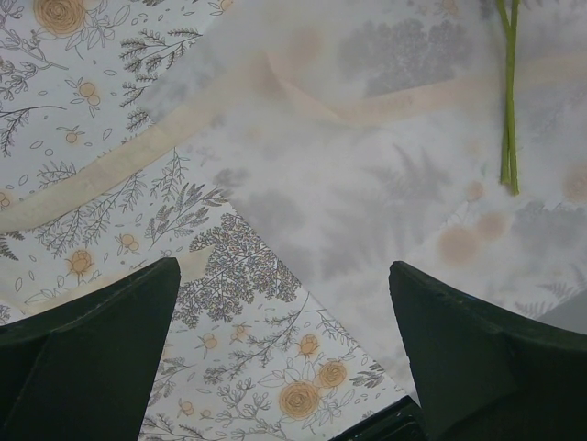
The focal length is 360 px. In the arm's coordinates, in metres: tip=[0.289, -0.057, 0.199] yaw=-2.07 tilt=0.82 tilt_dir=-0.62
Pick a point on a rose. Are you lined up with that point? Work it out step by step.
Rose: pixel (60, 17)
Going straight down, the gripper lands at: (258, 230)
Gap right in the image ~ -0.164 m
Gap up in the image ~ 0.176 m
Image right, in the arm's axes = (cos(yaw), sin(yaw)) = (cos(-2.07), sin(-2.07)) = (-0.479, -0.878)
Image up, in the arm's axes = (-sin(yaw), cos(yaw)) = (0.878, -0.479)
Move = gap right * image right + gap up * image up = -0.164 * (-0.479, -0.878) + 0.176 * (0.878, -0.479) = (0.233, 0.060) m
Goal = tip + move = (0.289, -0.057) + (0.233, 0.060) = (0.522, 0.003) m
Length of the move = sqrt(0.233**2 + 0.060**2) = 0.241 m
Lined up (within 0.02 m)? 0.241 >= 0.02, so no
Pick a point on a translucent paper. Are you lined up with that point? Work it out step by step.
Translucent paper: pixel (353, 146)
Going straight down, the gripper lands at: (258, 230)
Gap right in the image ~ 0.086 m
Gap up in the image ~ 0.078 m
Image right, in the arm's axes = (cos(yaw), sin(yaw)) = (cos(-2.07), sin(-2.07)) = (-0.479, -0.878)
Image up, in the arm's axes = (-sin(yaw), cos(yaw)) = (0.878, -0.479)
Move = gap right * image right + gap up * image up = 0.086 * (-0.479, -0.878) + 0.078 * (0.878, -0.479) = (0.027, -0.113) m
Goal = tip + move = (0.289, -0.057) + (0.027, -0.113) = (0.316, -0.170) m
Length of the move = sqrt(0.027**2 + (-0.113)**2) = 0.116 m
Lined up (within 0.02 m)? 0.116 >= 0.02, so no
